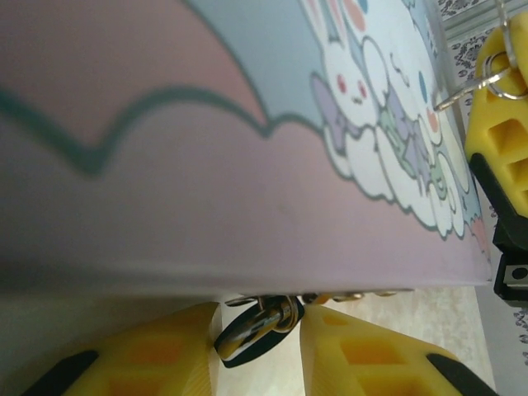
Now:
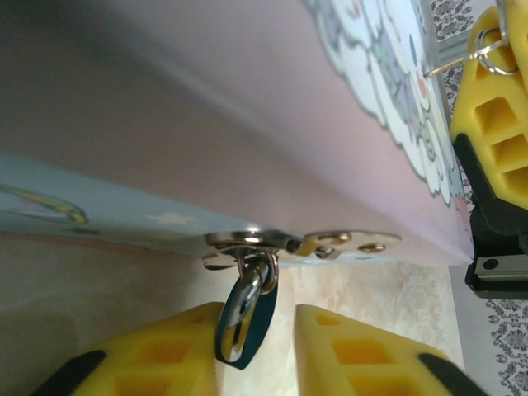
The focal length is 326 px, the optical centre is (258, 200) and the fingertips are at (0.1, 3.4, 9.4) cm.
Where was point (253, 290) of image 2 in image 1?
[272, 318]
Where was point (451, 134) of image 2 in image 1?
[466, 153]
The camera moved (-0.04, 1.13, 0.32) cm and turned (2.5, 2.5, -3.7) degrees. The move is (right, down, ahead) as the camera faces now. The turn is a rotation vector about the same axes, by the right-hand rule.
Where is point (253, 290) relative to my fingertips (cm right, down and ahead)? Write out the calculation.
Same point in image 1: (272, 318)
Lens distortion: small
With the camera's turn undone = (272, 318) rotated by (-2.5, -2.5, 3.7) degrees = (250, 335)
Shift in y = 335 − 290 = 45 px
Pixels from centre = 335 − 200 = 135 px
Depth = (focal length × move down − pixels from centre × move ahead) / shift = (326 × 1.13 − 135 × 0.32) / 45 = (368.38 − 43.2) / 45 = 325.18 / 45 = 7.2 cm
Right of the camera = (x − centre x) × depth / focal length = (253 − 258) × 7.2 / 326 = -0.1 cm
Down from the camera = (y − centre y) × depth / focal length = (290 − 200) × 7.2 / 326 = 2.0 cm
From the fingertips = (right, down, depth) − fingertips = (-0.1, 2.0, 7.2) − (0.1, 3.4, 9.4) = (-0.2, -1.4, -2.2) cm
If I closed now, would that point be between the fingertips? no
